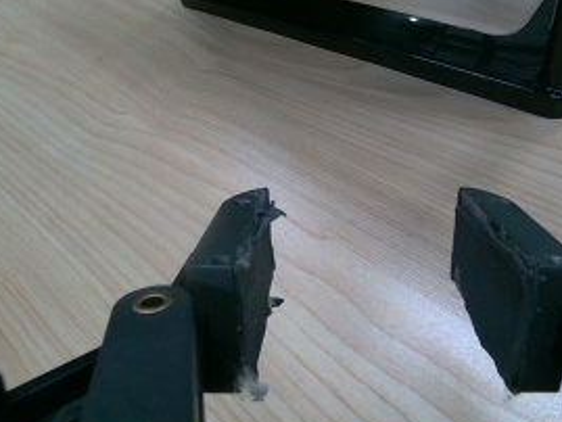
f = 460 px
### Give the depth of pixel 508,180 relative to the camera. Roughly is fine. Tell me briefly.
Close to 0.18 meters.

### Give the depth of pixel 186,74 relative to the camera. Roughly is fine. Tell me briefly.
Close to 0.28 meters.

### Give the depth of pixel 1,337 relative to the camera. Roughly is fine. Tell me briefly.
Close to 0.22 meters.

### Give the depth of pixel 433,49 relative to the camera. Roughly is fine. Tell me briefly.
Close to 0.21 meters.

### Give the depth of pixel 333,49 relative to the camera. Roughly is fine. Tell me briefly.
Close to 0.25 meters.

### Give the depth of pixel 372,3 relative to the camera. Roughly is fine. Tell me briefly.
Close to 0.26 meters.

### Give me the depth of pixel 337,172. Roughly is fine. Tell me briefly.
0.21 meters from the camera.

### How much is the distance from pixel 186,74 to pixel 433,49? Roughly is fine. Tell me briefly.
approx 0.15 meters

